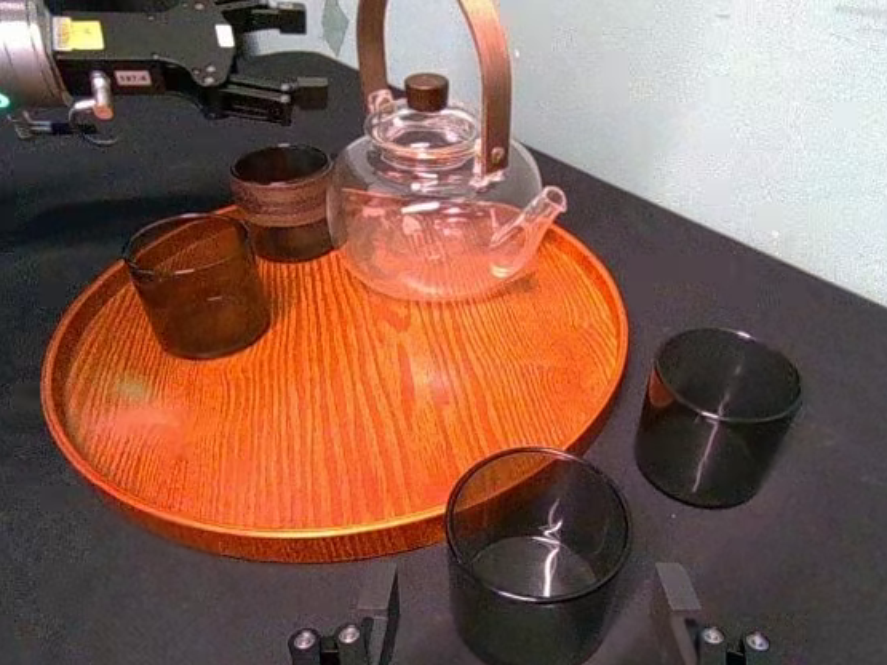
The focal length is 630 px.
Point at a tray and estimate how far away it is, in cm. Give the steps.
Location: (317, 446)
Opposite edges: (49, 426), (619, 379)
Apparent size = sqrt((619 - 49)^2 + (426 - 379)^2) = 572 px
Actual size ≈ 28.8 cm
Depth = focal length * actual size / apparent size = 630 * 28.8 / 572 = 31.7 cm
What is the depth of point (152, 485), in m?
0.29
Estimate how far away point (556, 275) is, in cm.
43.9
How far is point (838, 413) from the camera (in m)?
0.35
